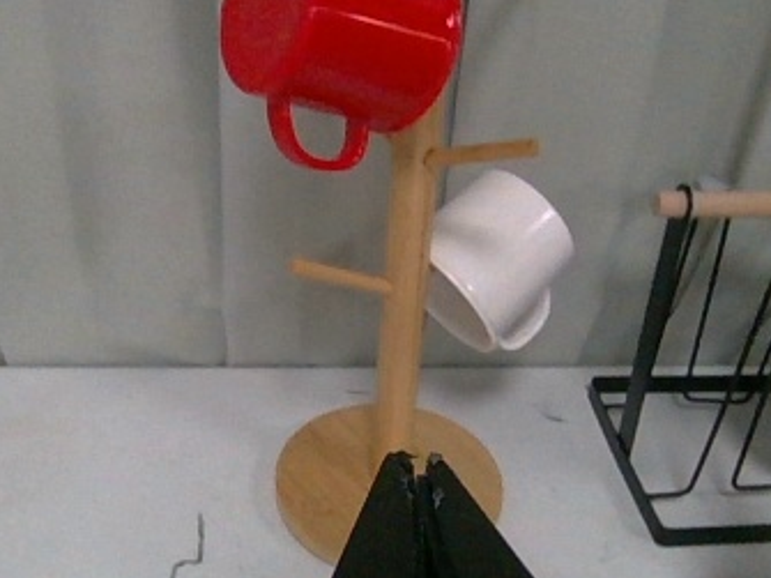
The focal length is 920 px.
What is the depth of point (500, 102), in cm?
47.6
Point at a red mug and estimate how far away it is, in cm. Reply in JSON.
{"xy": [341, 24], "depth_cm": 32.8}
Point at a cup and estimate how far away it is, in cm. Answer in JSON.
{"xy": [500, 240], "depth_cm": 44.5}
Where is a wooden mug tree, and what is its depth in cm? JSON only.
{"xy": [330, 459], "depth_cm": 52.2}
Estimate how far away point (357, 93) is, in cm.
34.9
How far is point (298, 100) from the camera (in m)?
0.35
